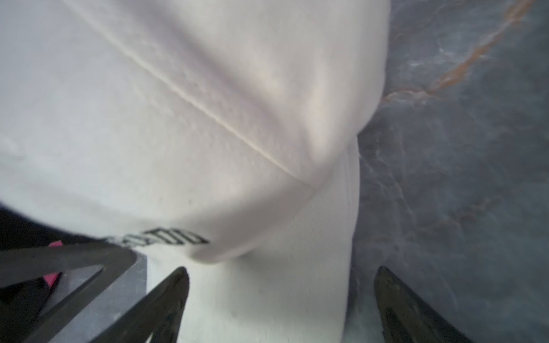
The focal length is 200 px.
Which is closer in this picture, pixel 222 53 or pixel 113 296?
pixel 222 53

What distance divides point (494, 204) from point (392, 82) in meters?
0.074

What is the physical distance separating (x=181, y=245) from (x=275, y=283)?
50 mm

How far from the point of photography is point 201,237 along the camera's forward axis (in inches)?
3.27

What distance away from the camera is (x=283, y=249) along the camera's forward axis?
0.103m

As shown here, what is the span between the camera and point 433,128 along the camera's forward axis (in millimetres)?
100

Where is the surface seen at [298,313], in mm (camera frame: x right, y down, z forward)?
(12, 64, 98)

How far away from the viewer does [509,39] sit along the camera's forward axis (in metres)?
0.091

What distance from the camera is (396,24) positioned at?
0.119 meters

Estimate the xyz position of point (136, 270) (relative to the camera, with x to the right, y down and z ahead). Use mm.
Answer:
(-136, 91, 201)

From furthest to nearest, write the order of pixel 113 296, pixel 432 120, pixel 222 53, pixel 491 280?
pixel 113 296, pixel 432 120, pixel 491 280, pixel 222 53

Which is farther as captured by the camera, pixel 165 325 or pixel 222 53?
pixel 165 325

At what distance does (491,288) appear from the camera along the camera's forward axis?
80 millimetres

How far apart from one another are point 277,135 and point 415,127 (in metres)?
0.088

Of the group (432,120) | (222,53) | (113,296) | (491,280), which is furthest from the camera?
(113,296)

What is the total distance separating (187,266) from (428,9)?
8.11 inches

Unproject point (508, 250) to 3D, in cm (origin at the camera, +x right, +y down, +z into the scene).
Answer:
(9.6, 3.0, 7.9)

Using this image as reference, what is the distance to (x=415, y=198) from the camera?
0.098m

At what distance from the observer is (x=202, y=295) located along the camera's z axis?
12.1cm

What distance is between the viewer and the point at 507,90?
0.289 feet

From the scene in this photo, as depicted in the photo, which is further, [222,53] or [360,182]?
[360,182]

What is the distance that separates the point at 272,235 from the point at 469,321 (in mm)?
89

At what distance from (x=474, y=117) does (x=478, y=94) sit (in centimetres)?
1.1
